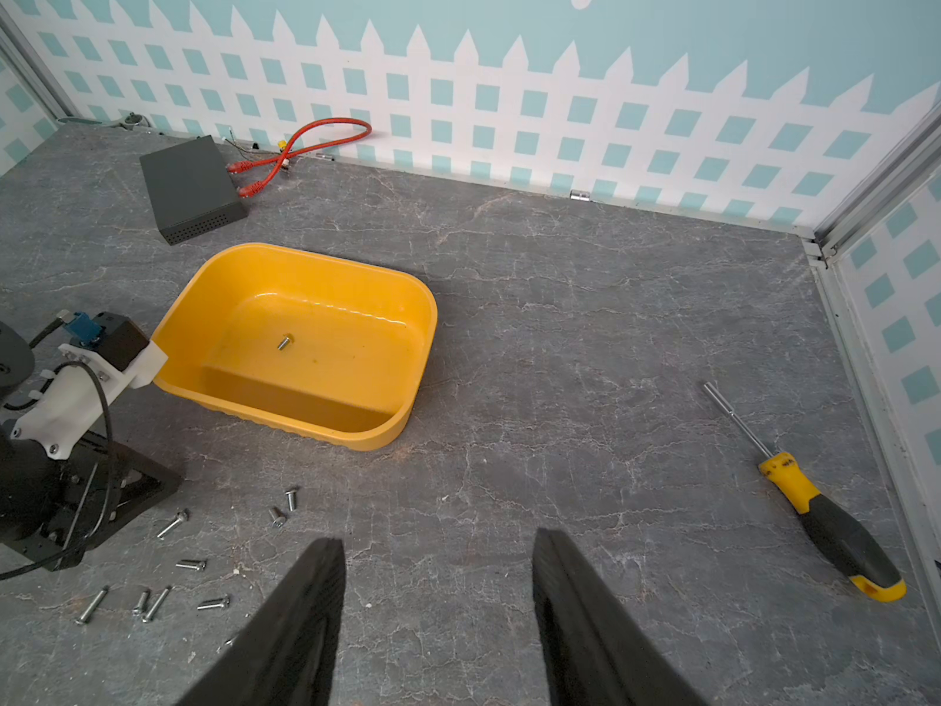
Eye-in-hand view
1. Do you need to move left to be aligned with the screwdriver seen at (841, 538)? Return a boolean.
False
2. How far into the scene is the screw seen at (84, 619), counting from the camera (millimeters)?
About 298 mm
3. Measure the sideways offset of the screw seen at (84, 619) from the jaws. Measure in millimeters.
269 mm left
